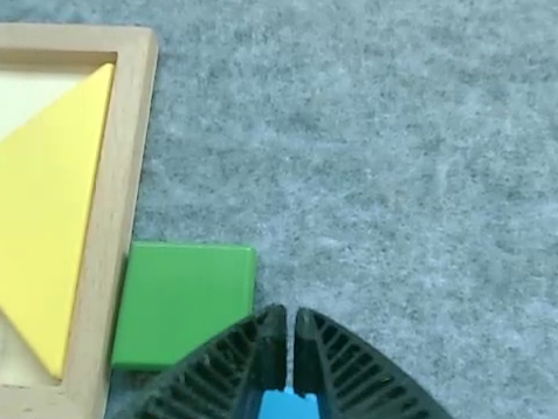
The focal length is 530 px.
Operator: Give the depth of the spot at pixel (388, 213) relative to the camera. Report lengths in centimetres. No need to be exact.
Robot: 16 centimetres
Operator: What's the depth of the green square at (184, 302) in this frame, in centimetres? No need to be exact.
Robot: 15 centimetres
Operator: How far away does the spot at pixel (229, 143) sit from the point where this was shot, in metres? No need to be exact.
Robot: 0.17 metres
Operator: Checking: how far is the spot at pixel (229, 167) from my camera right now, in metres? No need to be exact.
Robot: 0.17 metres
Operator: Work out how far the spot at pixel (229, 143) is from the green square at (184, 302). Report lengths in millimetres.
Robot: 54 millimetres
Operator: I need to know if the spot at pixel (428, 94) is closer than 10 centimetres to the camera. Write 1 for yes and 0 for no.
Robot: 0
